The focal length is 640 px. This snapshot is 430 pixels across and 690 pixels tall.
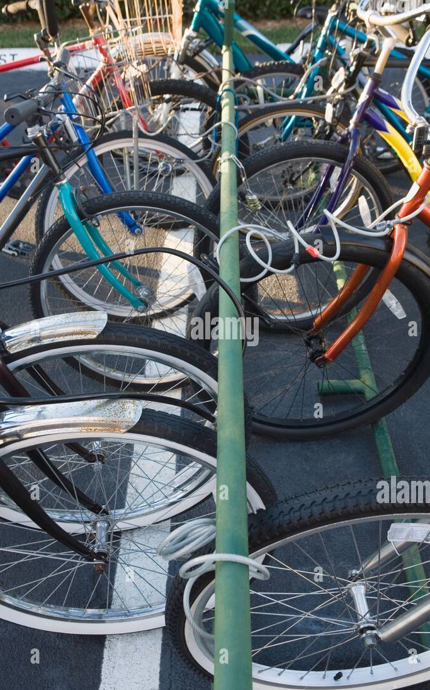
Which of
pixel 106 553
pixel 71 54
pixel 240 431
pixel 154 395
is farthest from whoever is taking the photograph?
pixel 71 54

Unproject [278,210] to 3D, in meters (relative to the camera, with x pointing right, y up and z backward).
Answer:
(0.43, 0.90, -4.32)

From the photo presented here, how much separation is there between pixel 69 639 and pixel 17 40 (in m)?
6.57

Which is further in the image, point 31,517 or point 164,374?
point 164,374

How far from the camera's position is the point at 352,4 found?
3384 mm

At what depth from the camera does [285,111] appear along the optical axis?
3.63 m

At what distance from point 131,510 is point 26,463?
1.69 feet

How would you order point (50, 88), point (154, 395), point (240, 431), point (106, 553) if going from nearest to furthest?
point (240, 431), point (154, 395), point (106, 553), point (50, 88)

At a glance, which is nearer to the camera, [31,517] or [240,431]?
[240,431]

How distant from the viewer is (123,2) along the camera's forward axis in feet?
15.2

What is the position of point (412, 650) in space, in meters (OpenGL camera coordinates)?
(0.68, -1.05, -2.18)

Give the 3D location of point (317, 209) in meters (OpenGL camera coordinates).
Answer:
(0.58, 0.76, -3.65)

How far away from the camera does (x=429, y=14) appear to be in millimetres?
3404

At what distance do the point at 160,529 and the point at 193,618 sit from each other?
2.83 feet

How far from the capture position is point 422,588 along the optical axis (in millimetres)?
2219

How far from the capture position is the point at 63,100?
2.98 meters

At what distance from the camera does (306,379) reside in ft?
11.1

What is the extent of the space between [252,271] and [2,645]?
1.69 m

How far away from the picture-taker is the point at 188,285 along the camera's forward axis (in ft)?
11.9

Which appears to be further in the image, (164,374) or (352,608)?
(164,374)

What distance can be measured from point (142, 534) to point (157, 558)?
114 mm

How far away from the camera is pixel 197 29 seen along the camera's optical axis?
13.9 ft

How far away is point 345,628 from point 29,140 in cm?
224
